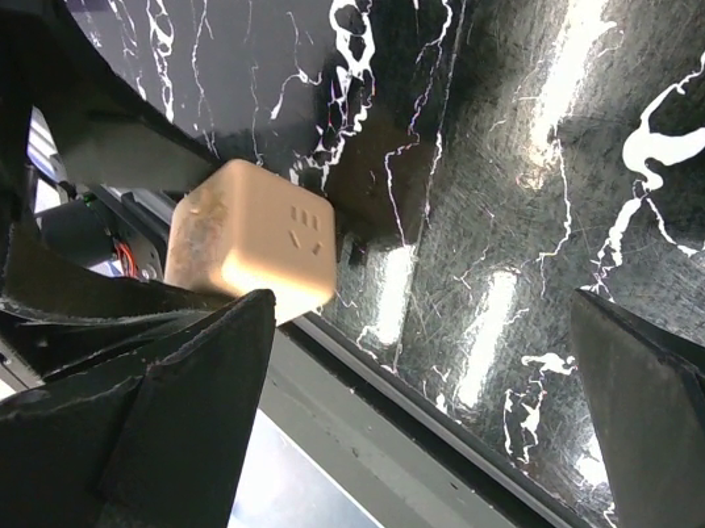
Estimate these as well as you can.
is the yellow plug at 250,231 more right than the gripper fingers No.
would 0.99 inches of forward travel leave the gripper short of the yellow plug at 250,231 Yes.
